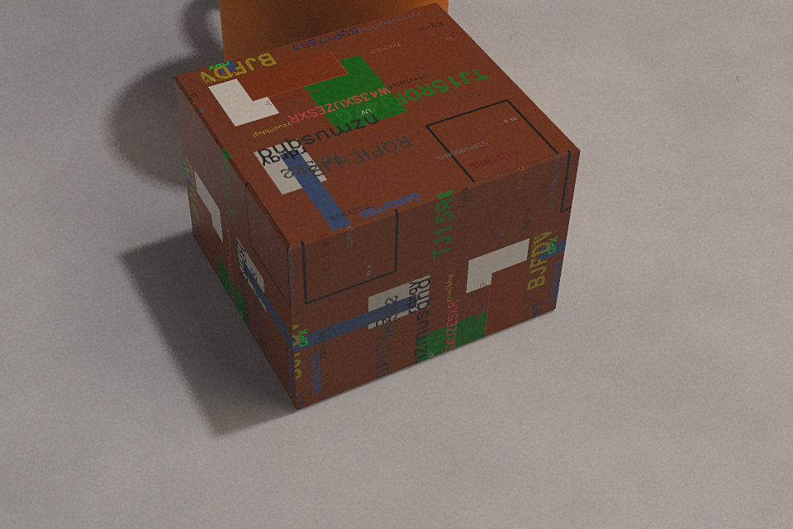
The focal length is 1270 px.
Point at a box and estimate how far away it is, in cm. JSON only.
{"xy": [374, 197], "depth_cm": 31.0}
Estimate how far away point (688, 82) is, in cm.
44.7
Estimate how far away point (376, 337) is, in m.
0.335
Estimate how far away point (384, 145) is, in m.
0.324
